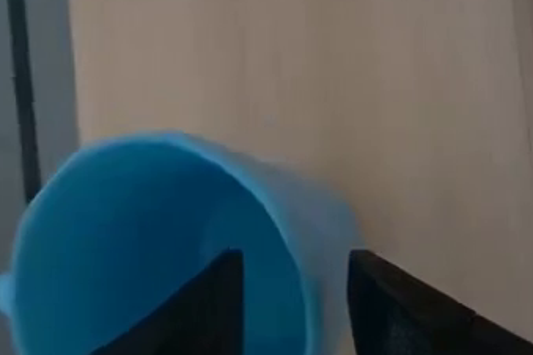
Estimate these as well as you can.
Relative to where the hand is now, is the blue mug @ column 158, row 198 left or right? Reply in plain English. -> Horizontally, the blue mug @ column 158, row 198 is offset from the gripper to the left.
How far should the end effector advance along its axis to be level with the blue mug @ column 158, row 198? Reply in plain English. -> Only counting the approach direction, the blue mug @ column 158, row 198 is forward of the fingertip plane by 65 mm.
